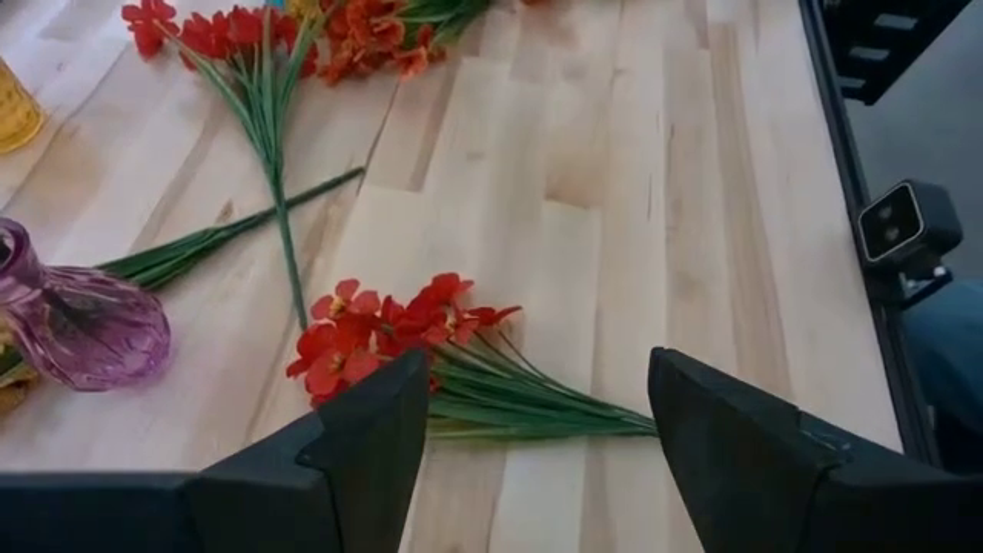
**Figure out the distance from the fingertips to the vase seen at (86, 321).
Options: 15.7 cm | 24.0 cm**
24.0 cm

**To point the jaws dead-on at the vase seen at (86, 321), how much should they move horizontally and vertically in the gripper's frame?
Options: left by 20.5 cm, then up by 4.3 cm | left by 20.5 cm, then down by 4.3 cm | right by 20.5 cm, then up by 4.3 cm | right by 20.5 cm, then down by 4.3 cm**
left by 20.5 cm, then down by 4.3 cm

